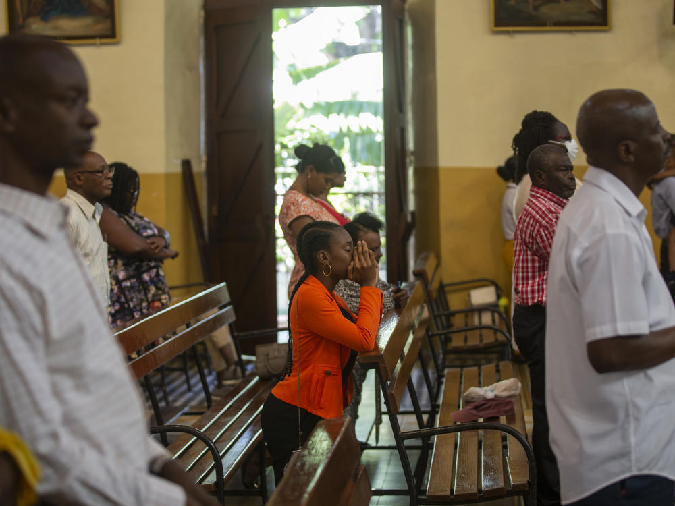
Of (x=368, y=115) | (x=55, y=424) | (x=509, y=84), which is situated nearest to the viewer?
(x=55, y=424)

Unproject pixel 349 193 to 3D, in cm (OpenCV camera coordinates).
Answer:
(17, -84, 1048)

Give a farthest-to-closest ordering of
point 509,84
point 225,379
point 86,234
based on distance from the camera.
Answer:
point 509,84
point 225,379
point 86,234

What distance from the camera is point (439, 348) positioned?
22.4 feet

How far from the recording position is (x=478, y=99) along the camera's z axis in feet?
23.1

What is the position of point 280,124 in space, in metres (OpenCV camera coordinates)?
(-1.05, -2.37, 13.72)

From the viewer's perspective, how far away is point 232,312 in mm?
4887

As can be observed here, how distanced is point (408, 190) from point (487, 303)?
5.88 feet

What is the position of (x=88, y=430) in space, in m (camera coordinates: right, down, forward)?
(-0.40, 0.29, 1.21)

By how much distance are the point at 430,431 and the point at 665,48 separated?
5.47m

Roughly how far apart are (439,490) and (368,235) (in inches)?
59.0

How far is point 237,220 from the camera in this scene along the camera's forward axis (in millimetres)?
7441

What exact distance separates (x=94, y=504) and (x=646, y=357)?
1.25 metres

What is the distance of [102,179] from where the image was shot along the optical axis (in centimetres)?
405

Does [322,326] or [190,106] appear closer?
[322,326]

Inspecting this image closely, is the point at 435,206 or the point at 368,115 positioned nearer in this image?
the point at 435,206

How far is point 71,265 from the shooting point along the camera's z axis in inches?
48.6

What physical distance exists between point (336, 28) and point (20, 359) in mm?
14356

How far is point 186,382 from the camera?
253 inches

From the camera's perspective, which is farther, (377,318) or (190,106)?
(190,106)

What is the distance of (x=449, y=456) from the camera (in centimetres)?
315

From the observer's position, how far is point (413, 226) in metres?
7.67

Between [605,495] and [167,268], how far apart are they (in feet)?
19.2
